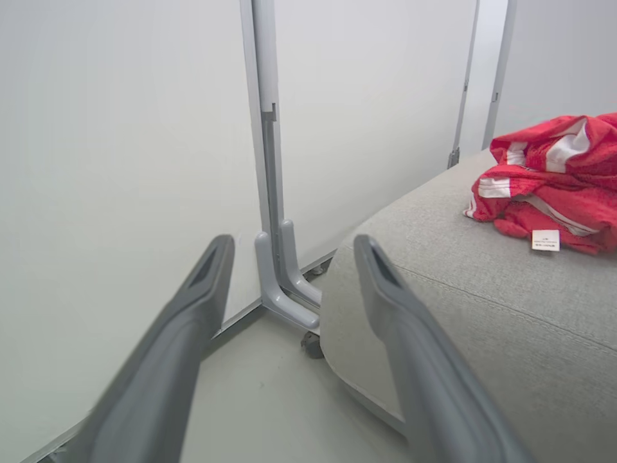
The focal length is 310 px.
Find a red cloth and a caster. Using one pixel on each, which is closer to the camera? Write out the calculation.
Red cloth: pixel (576, 182), depth ≈ 33.7 cm
Caster: pixel (310, 343), depth ≈ 67.7 cm
Depths: 33.7 < 67.7
Answer: red cloth
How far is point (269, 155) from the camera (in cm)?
65.2
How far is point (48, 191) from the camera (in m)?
0.384
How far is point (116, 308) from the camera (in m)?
0.489
